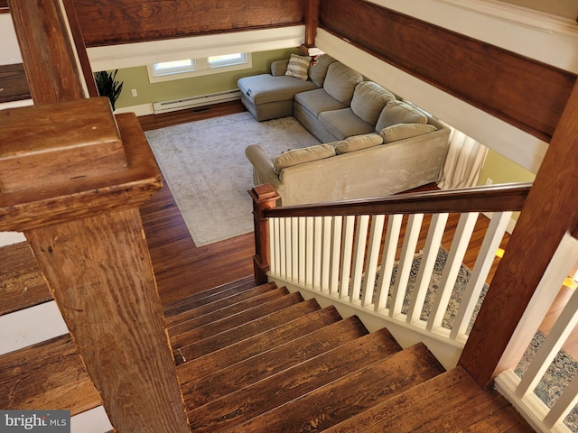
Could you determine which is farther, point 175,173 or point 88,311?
point 175,173

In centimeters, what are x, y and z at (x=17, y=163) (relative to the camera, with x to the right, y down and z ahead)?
(-27, -5, 43)

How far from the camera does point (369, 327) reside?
2.12 metres

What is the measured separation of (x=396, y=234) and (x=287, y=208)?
896 millimetres

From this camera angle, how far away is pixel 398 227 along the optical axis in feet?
5.82

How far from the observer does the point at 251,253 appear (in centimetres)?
431

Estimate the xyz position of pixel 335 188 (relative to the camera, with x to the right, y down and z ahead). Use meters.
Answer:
(0.49, -0.29, 4.54)

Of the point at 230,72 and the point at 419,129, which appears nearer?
the point at 419,129

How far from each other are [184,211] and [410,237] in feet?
11.8

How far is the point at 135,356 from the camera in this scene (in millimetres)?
681

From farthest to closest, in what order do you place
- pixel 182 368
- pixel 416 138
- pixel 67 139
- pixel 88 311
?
1. pixel 416 138
2. pixel 182 368
3. pixel 88 311
4. pixel 67 139

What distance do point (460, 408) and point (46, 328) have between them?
4.37ft

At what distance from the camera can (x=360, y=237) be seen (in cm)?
202

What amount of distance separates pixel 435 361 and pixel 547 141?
943 mm

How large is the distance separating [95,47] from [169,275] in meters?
2.16

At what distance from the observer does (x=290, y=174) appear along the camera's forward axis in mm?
4148

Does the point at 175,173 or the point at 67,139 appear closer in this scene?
the point at 67,139

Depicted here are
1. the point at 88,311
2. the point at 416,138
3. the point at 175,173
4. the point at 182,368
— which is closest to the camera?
the point at 88,311

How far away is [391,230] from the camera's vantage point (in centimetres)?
178

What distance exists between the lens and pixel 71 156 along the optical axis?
1.48 feet

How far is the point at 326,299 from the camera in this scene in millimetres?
2539

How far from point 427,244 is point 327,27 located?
191cm

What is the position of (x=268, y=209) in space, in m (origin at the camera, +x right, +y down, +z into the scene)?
(-0.14, -0.05, 2.88)
